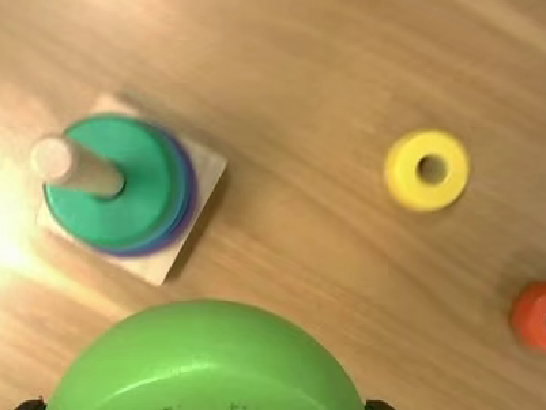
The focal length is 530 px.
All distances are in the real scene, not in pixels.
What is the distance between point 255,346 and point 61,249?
0.879ft

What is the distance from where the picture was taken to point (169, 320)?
7.9cm

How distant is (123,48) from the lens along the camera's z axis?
0.317 m

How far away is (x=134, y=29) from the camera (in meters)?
0.318

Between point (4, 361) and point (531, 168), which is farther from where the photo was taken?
point (531, 168)

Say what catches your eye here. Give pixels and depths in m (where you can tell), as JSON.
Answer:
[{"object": "yellow ring", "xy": [407, 188]}, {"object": "peg", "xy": [85, 166], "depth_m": 0.147}, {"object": "light green ring", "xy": [203, 373]}]

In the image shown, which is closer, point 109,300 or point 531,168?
point 109,300

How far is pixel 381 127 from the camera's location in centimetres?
33.9

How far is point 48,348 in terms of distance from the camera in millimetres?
309

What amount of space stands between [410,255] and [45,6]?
10.67 inches

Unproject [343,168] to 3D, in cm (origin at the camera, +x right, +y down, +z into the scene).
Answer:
(4.3, -2.2, 33.6)

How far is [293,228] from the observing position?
1.088 feet

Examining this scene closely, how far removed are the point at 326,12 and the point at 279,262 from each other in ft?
0.507

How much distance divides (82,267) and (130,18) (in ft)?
0.507

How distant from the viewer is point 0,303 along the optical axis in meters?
0.305

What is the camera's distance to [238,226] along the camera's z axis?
0.327 metres

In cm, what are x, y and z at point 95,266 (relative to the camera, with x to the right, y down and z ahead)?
(-10.9, 3.8, 31.4)
